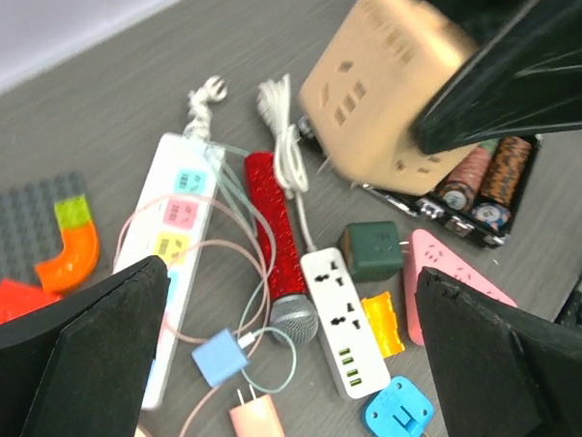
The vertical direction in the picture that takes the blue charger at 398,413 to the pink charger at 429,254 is up.
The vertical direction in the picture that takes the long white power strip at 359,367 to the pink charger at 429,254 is up.
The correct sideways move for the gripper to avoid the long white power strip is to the left.
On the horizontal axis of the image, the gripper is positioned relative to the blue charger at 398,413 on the left.
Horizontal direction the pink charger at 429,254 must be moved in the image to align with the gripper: left.
